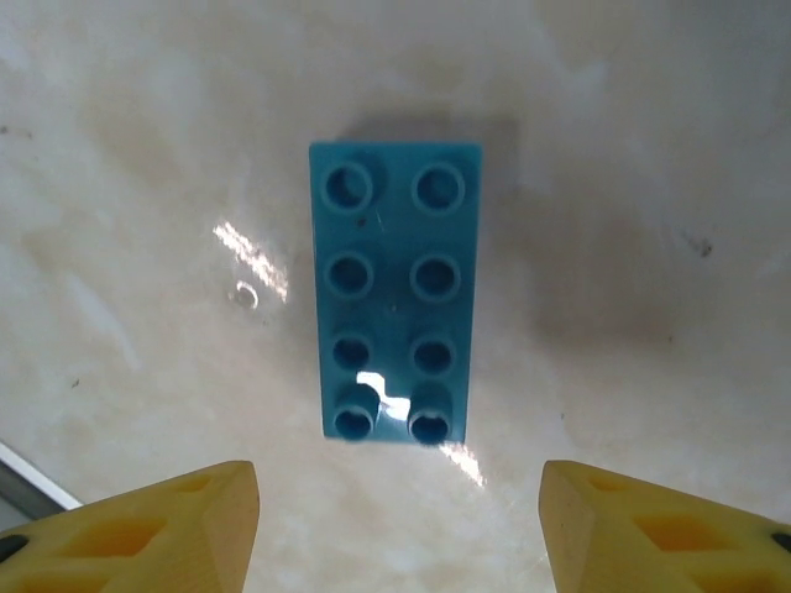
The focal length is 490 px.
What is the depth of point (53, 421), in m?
0.14
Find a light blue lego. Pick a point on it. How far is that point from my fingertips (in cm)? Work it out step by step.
Where the fingertips would meet: at (399, 485), depth ~ 9.3 cm
Light blue lego: at (393, 290), depth ~ 9.4 cm
Ahead = object depth - fingertip depth = 9.4 - 9.3 = 0.1 cm
Right of the fingertips ~ -0.1 cm
Down from the fingertips ~ -3.7 cm
Total distance = sqrt(ahead**2 + right**2 + down**2) = sqrt(0.1**2 + (-0.1)**2 + (-3.7)**2) = 3.7 cm
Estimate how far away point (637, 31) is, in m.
0.09
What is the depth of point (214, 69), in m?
0.10
